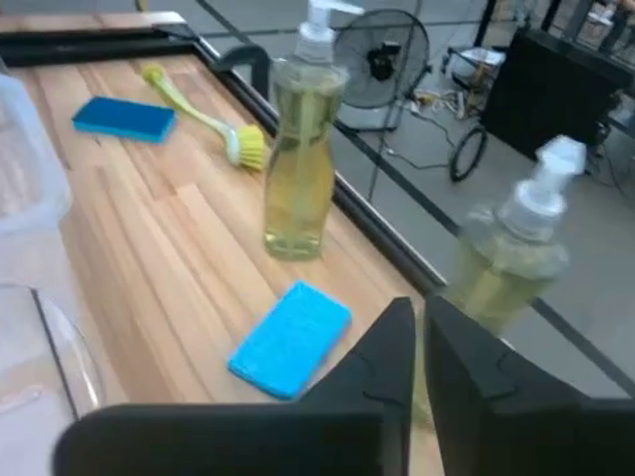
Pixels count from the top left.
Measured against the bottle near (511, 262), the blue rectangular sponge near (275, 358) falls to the left in the image.
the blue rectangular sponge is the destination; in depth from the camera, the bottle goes farther
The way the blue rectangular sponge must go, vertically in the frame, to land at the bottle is up.
